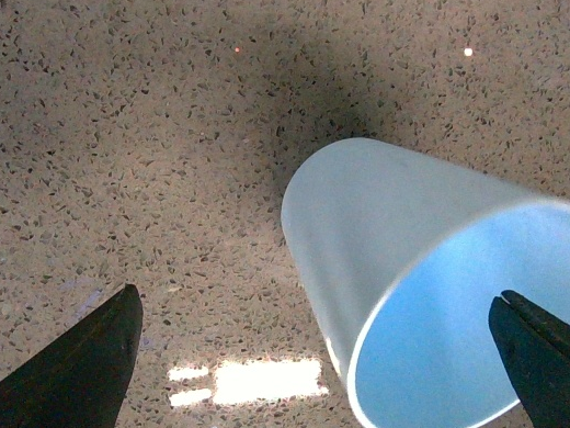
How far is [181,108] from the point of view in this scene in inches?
6.63

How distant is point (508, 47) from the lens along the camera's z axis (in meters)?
0.202

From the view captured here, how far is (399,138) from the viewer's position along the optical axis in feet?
0.632

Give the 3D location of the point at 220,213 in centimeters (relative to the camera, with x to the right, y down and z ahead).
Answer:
(-2.6, 0.0, 17.7)

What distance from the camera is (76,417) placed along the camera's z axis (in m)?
0.074

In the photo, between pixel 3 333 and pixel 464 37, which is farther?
pixel 464 37

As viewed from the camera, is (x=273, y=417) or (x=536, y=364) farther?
(x=273, y=417)

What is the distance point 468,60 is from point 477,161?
0.150 ft

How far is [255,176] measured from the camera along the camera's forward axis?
179 millimetres

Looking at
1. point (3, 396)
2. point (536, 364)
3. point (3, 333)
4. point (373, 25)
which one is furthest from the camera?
point (373, 25)

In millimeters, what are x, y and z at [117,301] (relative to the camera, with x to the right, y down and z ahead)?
(-35, 18, 91)

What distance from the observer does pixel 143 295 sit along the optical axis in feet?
0.568

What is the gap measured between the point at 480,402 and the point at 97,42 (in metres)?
0.174

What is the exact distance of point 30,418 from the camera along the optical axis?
62 mm

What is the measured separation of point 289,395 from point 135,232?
0.099 meters

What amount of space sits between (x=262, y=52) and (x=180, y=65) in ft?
0.108

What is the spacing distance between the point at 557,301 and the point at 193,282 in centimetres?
12.6

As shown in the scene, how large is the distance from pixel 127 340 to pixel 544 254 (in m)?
0.116

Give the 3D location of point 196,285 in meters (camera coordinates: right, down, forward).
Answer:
(-0.036, 0.029, 0.178)

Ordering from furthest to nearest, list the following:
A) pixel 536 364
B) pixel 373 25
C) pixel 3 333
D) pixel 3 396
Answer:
pixel 373 25, pixel 3 333, pixel 536 364, pixel 3 396

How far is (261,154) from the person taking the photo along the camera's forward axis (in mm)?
178

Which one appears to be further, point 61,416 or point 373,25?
point 373,25

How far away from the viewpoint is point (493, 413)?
0.396 feet
